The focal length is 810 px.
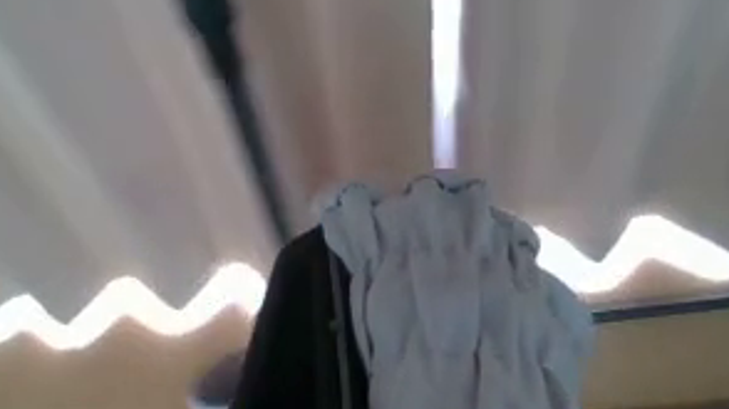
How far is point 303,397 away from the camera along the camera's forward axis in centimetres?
8.7

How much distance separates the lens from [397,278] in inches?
3.84

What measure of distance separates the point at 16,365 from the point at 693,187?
105.6 cm

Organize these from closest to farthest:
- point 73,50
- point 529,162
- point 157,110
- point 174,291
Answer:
1. point 73,50
2. point 157,110
3. point 529,162
4. point 174,291

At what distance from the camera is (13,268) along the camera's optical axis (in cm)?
113.8

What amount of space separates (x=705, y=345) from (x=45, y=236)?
36.89 inches

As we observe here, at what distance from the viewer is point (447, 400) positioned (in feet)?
0.276

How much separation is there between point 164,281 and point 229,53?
0.744 meters

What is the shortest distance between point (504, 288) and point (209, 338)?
1223mm

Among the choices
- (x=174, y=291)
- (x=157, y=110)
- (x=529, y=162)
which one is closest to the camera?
(x=157, y=110)

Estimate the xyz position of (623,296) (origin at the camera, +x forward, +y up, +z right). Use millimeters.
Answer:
(1233, -137, 379)

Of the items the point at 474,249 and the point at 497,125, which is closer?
the point at 474,249

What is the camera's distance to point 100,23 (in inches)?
30.08

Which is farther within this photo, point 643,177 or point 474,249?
point 643,177

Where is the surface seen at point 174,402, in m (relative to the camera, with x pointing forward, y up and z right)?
(1.229, -0.307, -0.297)

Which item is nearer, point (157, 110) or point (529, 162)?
point (157, 110)

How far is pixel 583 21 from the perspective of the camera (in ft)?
2.732

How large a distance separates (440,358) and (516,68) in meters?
0.820

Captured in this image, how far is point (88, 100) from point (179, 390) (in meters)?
0.567

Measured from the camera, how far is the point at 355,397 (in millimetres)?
87

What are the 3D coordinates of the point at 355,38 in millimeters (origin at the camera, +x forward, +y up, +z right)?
(821, 161, -11)

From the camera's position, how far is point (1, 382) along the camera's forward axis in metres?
1.273

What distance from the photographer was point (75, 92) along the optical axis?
0.812 m
